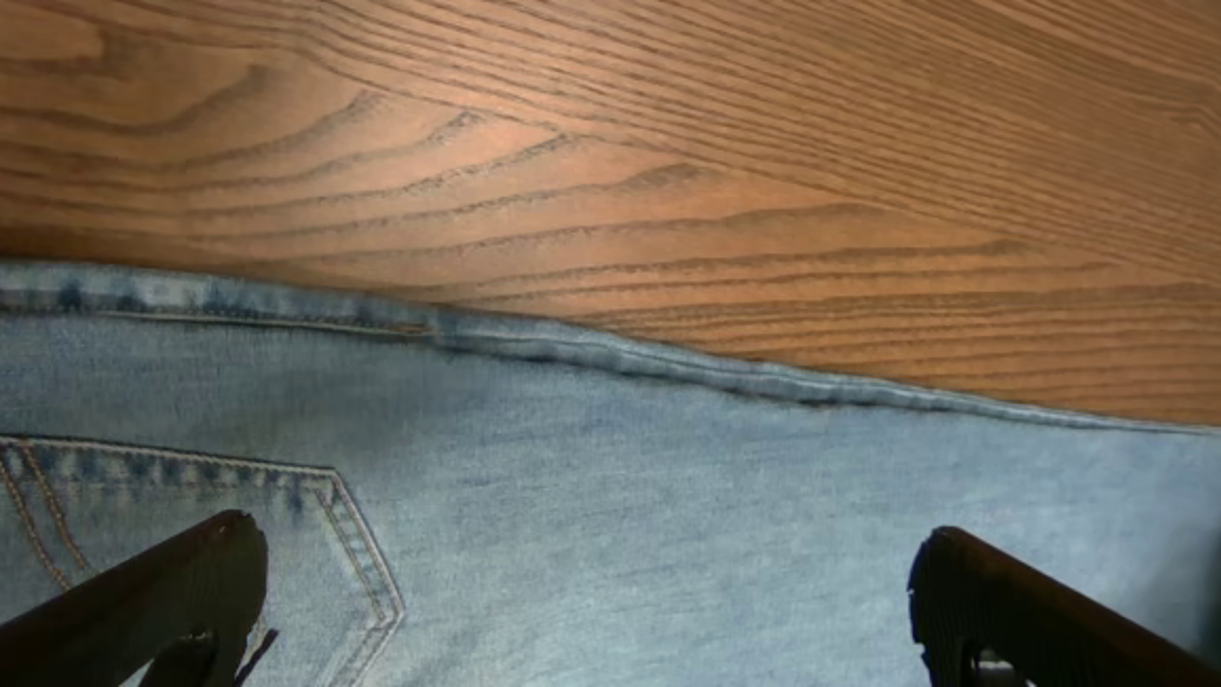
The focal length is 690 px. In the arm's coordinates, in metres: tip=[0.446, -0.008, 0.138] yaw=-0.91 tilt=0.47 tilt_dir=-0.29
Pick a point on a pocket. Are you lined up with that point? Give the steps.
Pocket: pixel (45, 508)
Spot straight below the gripper: (421, 332)
Offset right in the image: about -0.109 m
Offset up in the image: about -0.043 m
Image right, in the arm's axes = (cos(yaw), sin(yaw)) = (cos(-0.91), sin(-0.91)) = (0.614, -0.790)
Image up, in the arm's axes = (-sin(yaw), cos(yaw)) = (0.790, 0.614)
Move = offset right * image right + offset up * image up = -0.109 * (0.614, -0.790) + (-0.043) * (0.790, 0.614) = (-0.101, 0.060) m
Target = tip + move = (0.446, -0.008) + (-0.101, 0.060) = (0.345, 0.052) m
Length of the move = sqrt((-0.101)^2 + 0.060^2) = 0.117 m
Lined up (within 0.02 m)? 0.117 >= 0.02, so no
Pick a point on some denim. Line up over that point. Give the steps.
Denim: pixel (565, 506)
Spot straight below the gripper: (421, 332)
Offset right in the image: about 0.052 m
Offset up in the image: about -0.072 m
Image right, in the arm's axes = (cos(yaw), sin(yaw)) = (cos(-0.91), sin(-0.91)) = (0.614, -0.790)
Image up, in the arm's axes = (-sin(yaw), cos(yaw)) = (0.790, 0.614)
Move = offset right * image right + offset up * image up = 0.052 * (0.614, -0.790) + (-0.072) * (0.790, 0.614) = (-0.025, -0.085) m
Target = tip + move = (0.446, -0.008) + (-0.025, -0.085) = (0.421, -0.093) m
Length of the move = sqrt((-0.025)^2 + (-0.085)^2) = 0.089 m
Lined up before moving (within 0.02 m)? 0.089 >= 0.02, so no
